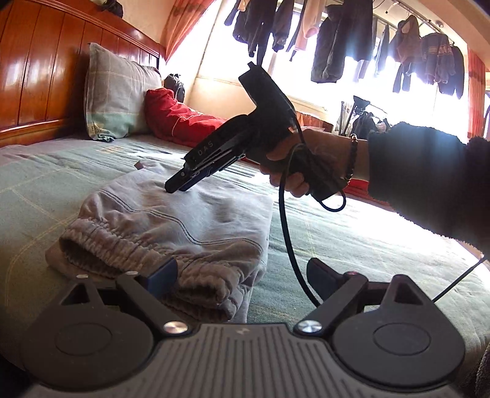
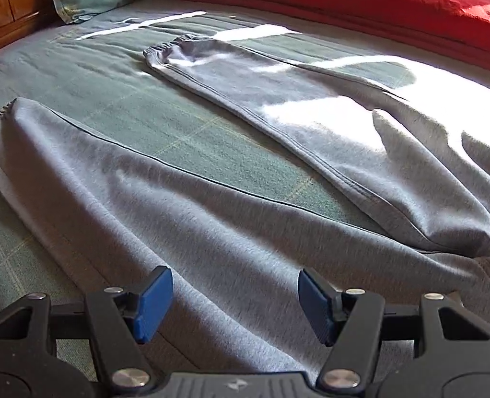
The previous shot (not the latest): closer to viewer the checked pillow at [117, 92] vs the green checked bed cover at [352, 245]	the green checked bed cover
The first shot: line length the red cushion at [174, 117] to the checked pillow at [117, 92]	29.8 centimeters
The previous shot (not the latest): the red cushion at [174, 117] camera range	92.5 centimeters
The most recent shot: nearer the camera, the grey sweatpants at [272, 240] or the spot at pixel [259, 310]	the spot at pixel [259, 310]
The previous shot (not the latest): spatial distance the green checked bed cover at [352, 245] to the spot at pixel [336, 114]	245.4 centimeters
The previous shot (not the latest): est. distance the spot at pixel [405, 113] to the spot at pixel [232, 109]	228.4 centimeters
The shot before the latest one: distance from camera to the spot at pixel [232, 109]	243.2 centimeters
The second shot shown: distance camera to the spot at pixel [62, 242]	30.1 centimeters
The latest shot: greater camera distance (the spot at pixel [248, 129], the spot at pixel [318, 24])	the spot at pixel [318, 24]
